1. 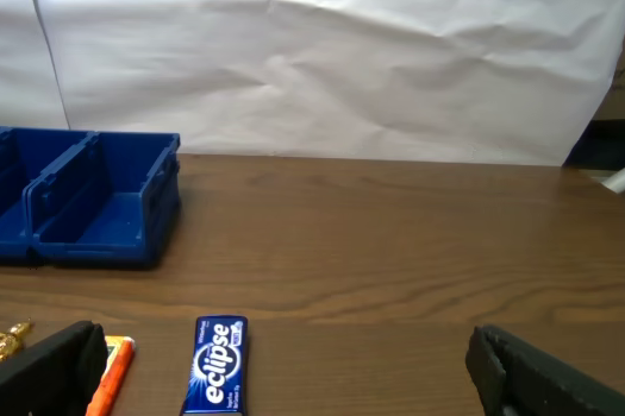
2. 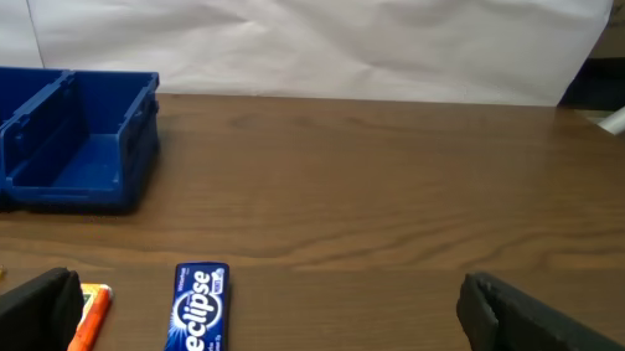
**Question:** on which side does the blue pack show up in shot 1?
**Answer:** Left.

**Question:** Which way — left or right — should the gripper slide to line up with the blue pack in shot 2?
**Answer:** Left.

